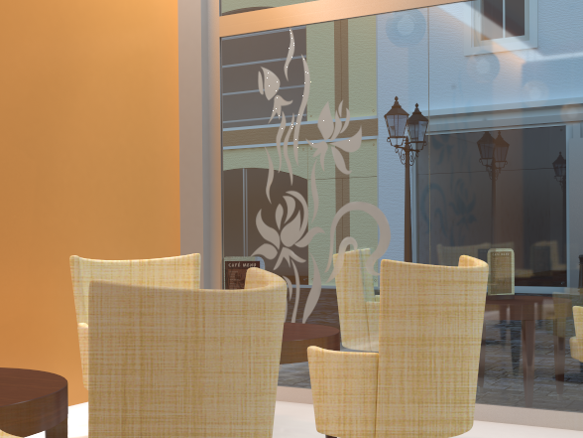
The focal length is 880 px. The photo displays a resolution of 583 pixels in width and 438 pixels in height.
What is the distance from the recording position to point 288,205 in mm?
5886

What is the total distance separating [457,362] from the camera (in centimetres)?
324

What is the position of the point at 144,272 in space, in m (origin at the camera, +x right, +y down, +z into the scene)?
(-0.81, 0.30, 4.85)

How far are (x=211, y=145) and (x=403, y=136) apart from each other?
1.45m

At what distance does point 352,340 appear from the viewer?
5632mm

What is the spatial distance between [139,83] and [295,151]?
1134mm

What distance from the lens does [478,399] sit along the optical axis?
5.20 meters

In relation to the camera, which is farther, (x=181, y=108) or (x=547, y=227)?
(x=181, y=108)

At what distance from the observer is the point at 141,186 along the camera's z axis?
5876 millimetres

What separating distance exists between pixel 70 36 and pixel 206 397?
3957mm

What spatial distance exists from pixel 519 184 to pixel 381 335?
7.49 ft

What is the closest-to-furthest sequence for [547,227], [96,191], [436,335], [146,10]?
[436,335] → [547,227] → [96,191] → [146,10]

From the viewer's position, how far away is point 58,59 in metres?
5.25

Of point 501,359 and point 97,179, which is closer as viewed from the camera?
point 501,359

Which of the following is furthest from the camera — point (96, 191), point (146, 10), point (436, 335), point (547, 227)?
point (146, 10)

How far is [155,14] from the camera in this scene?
6.04 m

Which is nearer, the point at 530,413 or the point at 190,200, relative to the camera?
the point at 530,413

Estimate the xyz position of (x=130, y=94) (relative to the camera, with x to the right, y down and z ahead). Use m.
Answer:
(-1.06, -0.81, 5.80)

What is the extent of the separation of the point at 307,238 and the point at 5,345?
2022mm

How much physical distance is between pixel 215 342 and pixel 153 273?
10.0 feet

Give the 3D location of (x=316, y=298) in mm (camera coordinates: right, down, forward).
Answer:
(166, 522, 5767)

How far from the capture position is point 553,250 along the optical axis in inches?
197

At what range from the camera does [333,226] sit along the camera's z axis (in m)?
5.71
